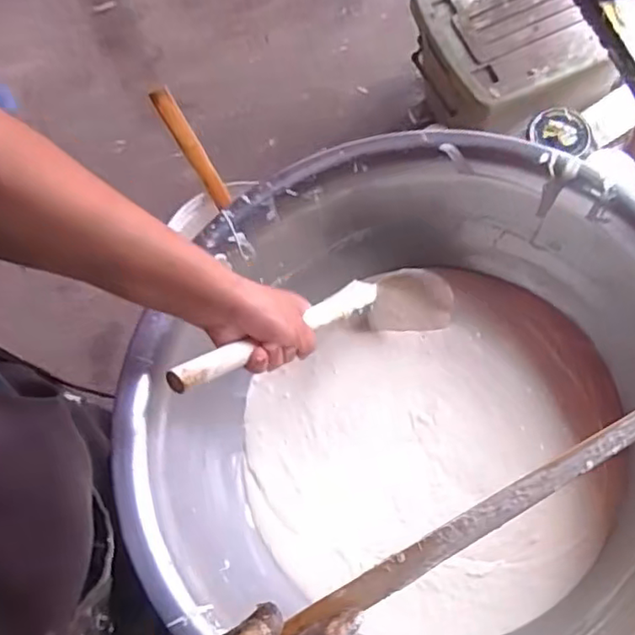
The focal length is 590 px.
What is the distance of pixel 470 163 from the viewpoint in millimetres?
620

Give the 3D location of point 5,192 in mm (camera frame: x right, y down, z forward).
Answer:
(-172, -63, 406)

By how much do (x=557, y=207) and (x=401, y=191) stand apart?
164 millimetres

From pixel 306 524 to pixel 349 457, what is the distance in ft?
0.288

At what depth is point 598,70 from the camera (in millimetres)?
1266

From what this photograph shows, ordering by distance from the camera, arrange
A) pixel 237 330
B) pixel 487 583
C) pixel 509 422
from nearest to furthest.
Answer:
pixel 237 330 → pixel 487 583 → pixel 509 422

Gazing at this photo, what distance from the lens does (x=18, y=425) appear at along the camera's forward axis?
0.308m

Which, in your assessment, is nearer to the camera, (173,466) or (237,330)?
(237,330)

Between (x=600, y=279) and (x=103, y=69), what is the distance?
1447mm

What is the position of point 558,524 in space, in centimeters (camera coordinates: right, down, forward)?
(26.1, 22.3, 57.5)

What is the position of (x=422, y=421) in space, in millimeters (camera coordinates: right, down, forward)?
(121, 121, 651)

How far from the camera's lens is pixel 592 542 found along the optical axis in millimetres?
571

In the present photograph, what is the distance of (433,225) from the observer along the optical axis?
0.686 m

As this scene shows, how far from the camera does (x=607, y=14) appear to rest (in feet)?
2.610

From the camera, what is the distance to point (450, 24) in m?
1.309

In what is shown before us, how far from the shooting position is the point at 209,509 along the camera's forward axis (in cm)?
58.7

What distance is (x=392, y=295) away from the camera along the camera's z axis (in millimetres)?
677

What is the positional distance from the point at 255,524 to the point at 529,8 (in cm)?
117.1

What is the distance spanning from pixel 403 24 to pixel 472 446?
1.347m

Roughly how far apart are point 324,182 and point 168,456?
0.308 metres

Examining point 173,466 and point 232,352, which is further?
point 173,466

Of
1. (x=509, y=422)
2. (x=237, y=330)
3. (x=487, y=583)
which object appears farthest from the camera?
(x=509, y=422)

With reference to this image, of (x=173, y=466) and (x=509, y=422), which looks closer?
(x=173, y=466)
